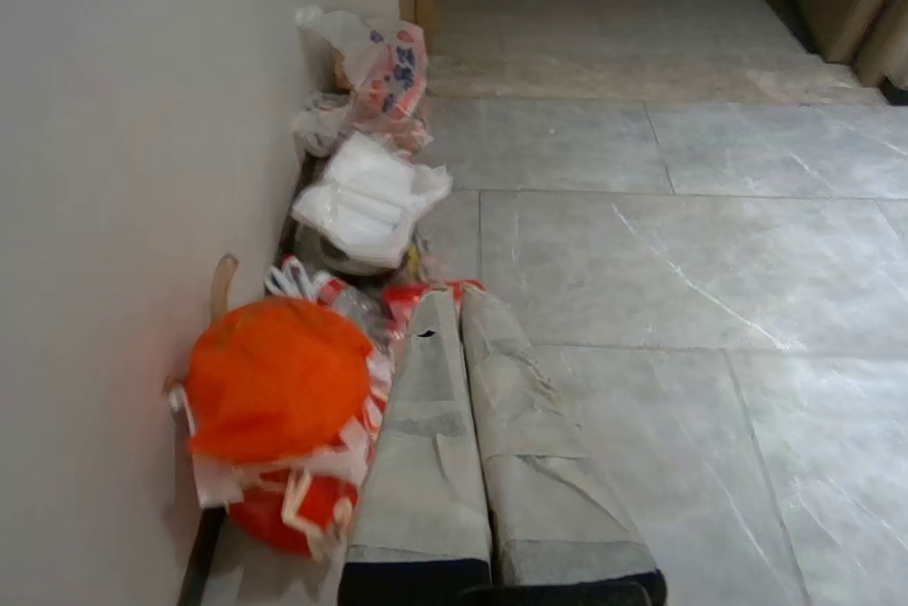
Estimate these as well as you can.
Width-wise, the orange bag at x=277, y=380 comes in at 18.9 cm.
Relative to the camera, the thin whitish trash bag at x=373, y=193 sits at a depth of 102.3 cm.
